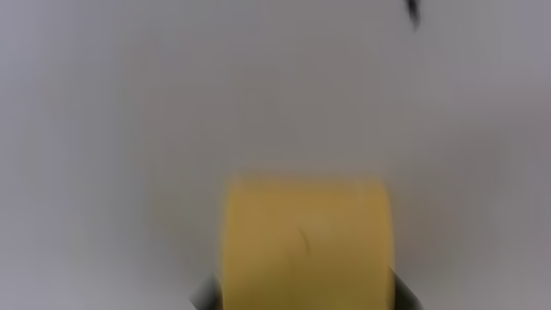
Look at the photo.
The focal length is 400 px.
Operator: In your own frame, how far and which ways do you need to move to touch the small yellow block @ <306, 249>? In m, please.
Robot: Left: 0.000 metres; up: 0.024 metres; back: 0.011 metres.
